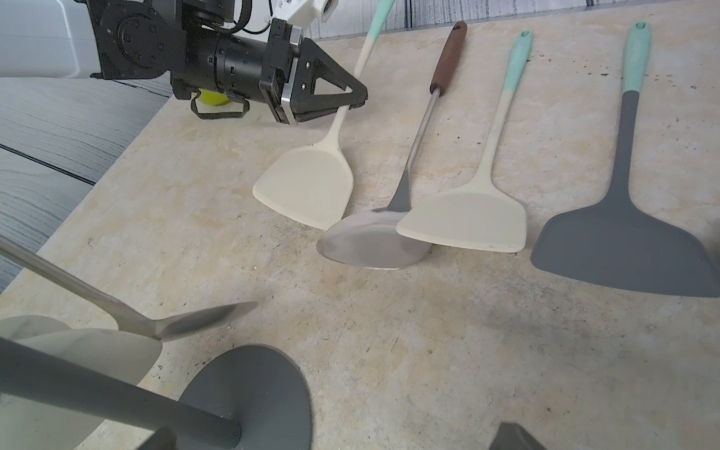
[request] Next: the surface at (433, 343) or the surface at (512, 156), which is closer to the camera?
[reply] It's the surface at (433, 343).
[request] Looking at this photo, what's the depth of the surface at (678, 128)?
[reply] 11.8 inches.
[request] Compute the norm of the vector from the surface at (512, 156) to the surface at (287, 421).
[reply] I'd say 11.5 inches.
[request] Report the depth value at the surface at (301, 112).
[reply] 14.5 inches.
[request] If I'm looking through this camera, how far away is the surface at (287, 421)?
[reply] It's roughly 10.4 inches from the lens.
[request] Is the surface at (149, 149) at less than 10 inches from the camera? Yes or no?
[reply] No.
